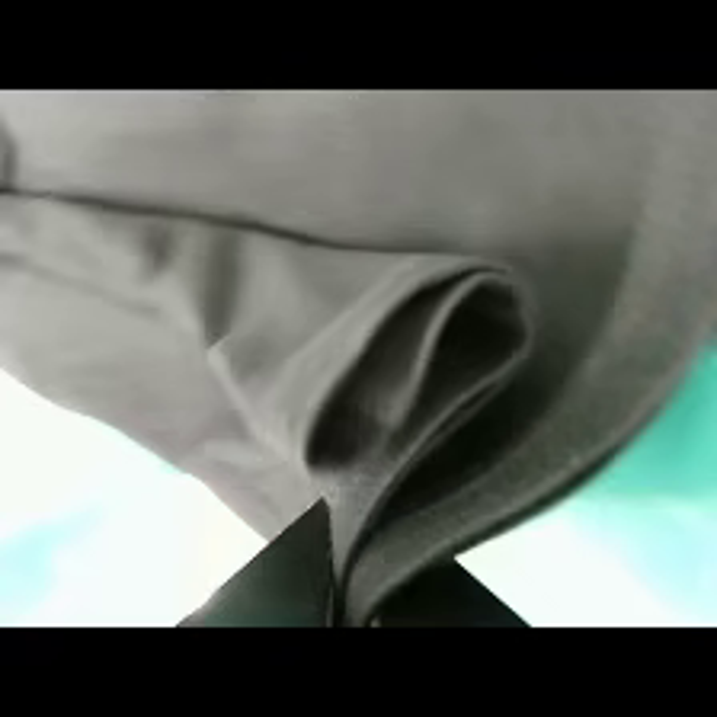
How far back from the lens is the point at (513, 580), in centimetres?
21.0 centimetres
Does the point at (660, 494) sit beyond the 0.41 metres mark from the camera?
no
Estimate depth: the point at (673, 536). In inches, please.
7.3 inches
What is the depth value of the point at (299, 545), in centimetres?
13.4 centimetres
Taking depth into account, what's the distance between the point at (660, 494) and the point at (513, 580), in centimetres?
4.9 centimetres
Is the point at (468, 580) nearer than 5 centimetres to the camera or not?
no
